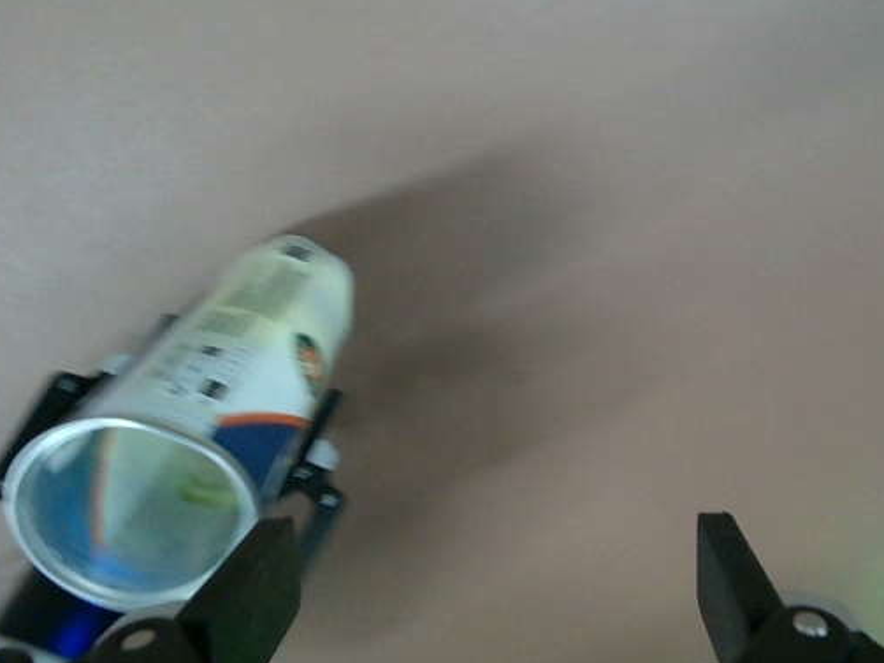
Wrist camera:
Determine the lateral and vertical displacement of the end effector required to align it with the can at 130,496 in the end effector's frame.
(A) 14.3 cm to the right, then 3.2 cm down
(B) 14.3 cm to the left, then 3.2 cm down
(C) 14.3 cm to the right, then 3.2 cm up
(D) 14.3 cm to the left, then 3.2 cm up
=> B
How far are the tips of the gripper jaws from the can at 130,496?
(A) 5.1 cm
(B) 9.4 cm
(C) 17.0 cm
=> C
